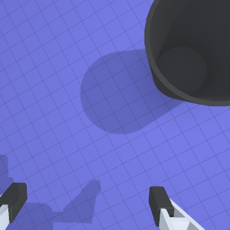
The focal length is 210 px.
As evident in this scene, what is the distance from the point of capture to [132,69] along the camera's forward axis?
0.748 feet

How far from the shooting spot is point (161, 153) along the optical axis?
0.224 metres

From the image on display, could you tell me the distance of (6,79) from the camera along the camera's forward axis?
24.4 cm

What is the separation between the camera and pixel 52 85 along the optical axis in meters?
0.238

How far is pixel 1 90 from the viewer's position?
24.4 cm

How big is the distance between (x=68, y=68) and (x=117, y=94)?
2.56 inches

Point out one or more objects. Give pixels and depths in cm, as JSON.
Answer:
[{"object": "cup", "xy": [220, 48], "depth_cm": 18.3}]

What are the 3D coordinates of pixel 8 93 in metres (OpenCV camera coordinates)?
(-0.128, -0.026, 0.243)

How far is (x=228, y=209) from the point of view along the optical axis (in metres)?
0.217

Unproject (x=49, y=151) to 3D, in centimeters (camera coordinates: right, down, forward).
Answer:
(-7.6, 4.3, 23.8)

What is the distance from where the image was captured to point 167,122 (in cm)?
22.4

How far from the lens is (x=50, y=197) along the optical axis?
23.8 cm
